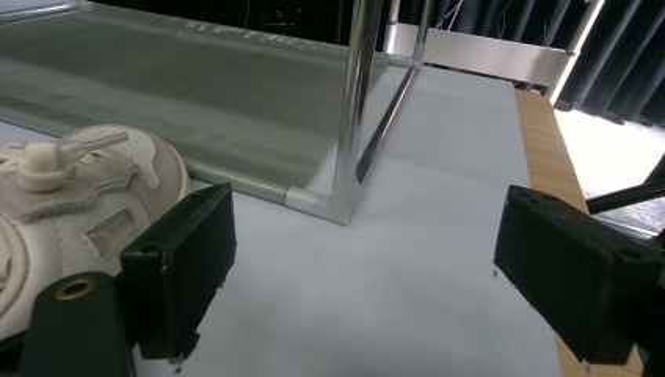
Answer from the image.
<question>Range to the spot at pixel (41, 187)?</question>
<answer>About 9.8 centimeters.</answer>
<question>Estimate depth: the spot at pixel (628, 255).</question>
<answer>About 6.4 centimeters.</answer>
<question>How far from the spot at pixel (41, 187) is the spot at pixel (264, 237)?</question>
<answer>About 9.1 centimeters.</answer>
<question>farther from camera: the spot at pixel (385, 74) or the spot at pixel (334, 208)?</question>
<answer>The spot at pixel (385, 74).</answer>
